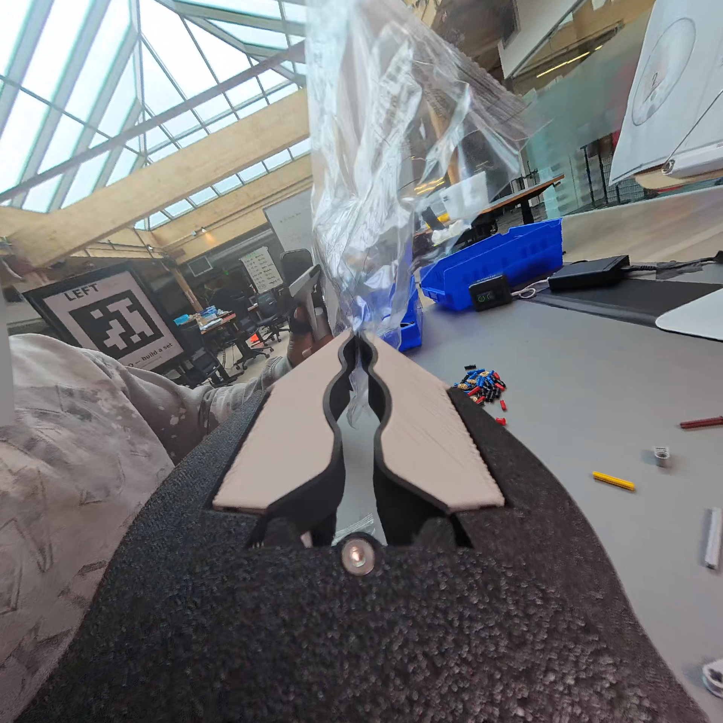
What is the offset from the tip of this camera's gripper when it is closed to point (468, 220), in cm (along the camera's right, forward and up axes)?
(4.2, -3.4, 4.0)

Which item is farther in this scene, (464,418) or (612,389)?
(612,389)

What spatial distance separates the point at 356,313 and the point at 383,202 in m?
0.05

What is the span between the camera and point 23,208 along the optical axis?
4.88m

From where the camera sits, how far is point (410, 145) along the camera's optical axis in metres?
0.12

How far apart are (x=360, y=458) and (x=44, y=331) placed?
532.9cm

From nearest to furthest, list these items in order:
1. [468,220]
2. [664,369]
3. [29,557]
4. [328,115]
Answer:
[468,220], [328,115], [29,557], [664,369]

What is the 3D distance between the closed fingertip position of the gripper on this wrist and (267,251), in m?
2.60

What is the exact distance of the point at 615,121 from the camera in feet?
12.62

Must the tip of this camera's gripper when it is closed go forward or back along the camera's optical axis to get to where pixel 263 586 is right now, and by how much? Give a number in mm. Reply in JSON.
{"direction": "back", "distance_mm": 105}

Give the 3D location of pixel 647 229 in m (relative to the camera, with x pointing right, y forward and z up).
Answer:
(2.703, 2.867, 1.247)

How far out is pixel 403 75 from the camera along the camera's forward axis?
0.12 meters

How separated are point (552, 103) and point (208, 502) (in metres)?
6.58

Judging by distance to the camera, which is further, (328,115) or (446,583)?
(328,115)

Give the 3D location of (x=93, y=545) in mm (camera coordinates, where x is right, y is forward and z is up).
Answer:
(-239, 270, -164)

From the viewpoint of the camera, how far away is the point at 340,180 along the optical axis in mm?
140

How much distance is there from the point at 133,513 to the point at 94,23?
6937mm

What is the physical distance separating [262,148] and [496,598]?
6.20m

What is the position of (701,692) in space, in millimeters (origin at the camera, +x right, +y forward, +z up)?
(142, 126, -138)

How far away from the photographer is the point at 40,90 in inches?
167.69

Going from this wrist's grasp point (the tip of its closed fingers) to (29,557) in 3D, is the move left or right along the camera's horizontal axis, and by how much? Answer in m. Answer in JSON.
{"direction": "left", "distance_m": 0.253}

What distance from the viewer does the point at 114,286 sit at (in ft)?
2.67

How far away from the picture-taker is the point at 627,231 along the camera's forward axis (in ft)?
10.05

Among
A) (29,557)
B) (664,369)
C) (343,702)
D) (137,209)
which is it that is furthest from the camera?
(137,209)

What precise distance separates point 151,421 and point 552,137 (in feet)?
21.57

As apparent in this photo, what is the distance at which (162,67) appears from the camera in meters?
4.80

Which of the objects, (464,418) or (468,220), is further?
(468,220)
